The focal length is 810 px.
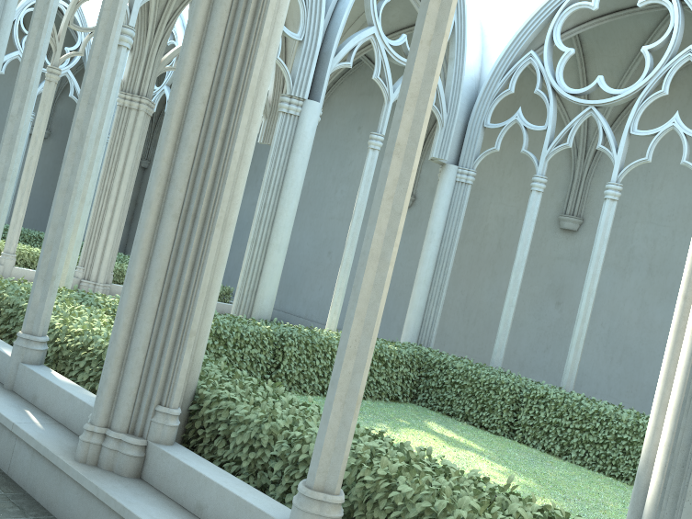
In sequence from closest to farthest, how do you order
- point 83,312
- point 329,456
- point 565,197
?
1. point 329,456
2. point 83,312
3. point 565,197

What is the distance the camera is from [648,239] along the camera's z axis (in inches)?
639

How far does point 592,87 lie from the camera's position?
12898 mm

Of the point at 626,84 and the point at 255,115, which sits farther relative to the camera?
the point at 626,84

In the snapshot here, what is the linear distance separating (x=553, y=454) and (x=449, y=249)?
13.9 ft

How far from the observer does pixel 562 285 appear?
17.3 meters

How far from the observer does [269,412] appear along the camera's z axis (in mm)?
5267

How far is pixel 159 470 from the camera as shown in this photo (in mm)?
4730

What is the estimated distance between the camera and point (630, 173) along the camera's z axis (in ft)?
54.8

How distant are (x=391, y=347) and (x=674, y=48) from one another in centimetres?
606

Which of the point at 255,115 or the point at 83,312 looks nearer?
the point at 255,115

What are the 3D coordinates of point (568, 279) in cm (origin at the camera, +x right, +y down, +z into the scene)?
(464, 42, 1724)

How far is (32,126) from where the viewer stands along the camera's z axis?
26004mm

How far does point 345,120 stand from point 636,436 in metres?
14.1

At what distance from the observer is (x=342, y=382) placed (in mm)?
3901

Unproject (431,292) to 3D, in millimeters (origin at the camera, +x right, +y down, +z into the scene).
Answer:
(1477, 573, 14201)

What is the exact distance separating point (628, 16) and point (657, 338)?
19.9 ft

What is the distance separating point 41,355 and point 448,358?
7.58 metres

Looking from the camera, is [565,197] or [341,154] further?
[341,154]

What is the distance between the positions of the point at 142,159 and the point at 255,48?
997 inches

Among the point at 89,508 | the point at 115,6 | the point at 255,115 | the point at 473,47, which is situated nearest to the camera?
the point at 89,508

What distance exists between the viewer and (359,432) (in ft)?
16.4

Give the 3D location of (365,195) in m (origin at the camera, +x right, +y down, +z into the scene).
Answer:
(0.30, -1.01, 12.80)
